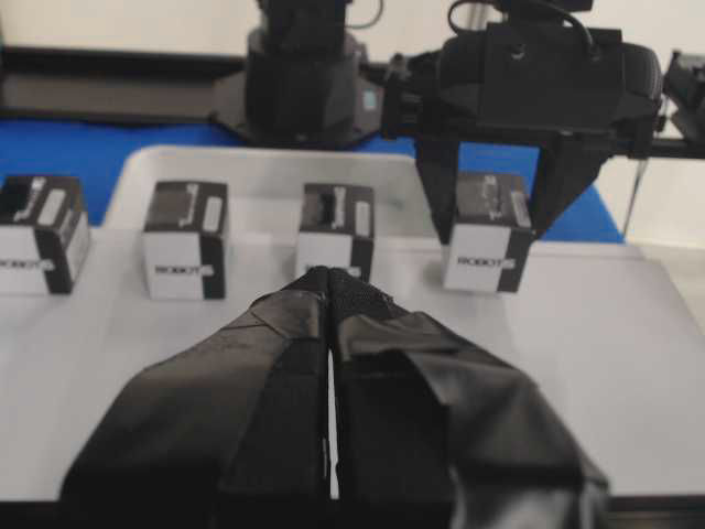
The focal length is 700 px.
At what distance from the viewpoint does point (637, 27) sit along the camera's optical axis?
1.430 meters

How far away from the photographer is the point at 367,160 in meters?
0.640

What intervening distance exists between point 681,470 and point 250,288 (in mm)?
267

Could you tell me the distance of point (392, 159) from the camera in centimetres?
64.3

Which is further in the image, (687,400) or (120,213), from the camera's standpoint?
(120,213)

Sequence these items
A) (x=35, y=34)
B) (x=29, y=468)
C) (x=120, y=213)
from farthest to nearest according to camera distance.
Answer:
(x=35, y=34)
(x=120, y=213)
(x=29, y=468)

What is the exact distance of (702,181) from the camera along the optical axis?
175.5cm

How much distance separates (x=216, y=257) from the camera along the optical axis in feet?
1.371

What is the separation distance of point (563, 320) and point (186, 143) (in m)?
0.420

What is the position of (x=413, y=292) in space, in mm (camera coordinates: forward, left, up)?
(460, -49, -22)

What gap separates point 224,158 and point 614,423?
1.304 ft

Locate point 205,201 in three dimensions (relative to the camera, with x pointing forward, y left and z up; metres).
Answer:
(0.431, 0.082, 0.036)

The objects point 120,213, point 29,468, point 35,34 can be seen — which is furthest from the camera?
point 35,34

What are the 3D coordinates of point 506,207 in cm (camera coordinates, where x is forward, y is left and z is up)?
(42.8, -10.2, 3.2)

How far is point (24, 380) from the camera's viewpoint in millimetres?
382

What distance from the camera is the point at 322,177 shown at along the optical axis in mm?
638

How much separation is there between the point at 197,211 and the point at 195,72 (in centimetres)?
45.9

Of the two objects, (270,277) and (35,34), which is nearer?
(270,277)

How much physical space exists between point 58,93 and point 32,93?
28mm

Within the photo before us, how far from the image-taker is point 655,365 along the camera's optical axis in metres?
0.422

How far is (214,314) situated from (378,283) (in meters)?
0.110

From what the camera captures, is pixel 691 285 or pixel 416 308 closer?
pixel 416 308

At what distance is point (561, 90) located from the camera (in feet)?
1.107
